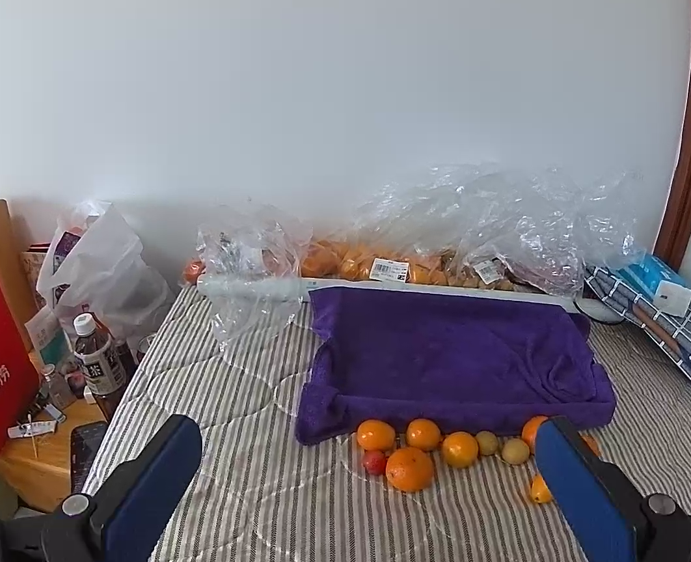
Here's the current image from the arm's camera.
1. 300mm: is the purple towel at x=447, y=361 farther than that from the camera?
yes
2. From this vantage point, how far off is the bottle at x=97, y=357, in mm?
Around 460mm.
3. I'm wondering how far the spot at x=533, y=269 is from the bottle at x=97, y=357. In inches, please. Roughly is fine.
Somewhere around 26in.
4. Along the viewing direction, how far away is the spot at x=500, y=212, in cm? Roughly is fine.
62cm from the camera.
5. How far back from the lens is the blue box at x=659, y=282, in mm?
It's roughly 513mm from the lens.
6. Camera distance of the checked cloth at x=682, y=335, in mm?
Roughly 429mm.
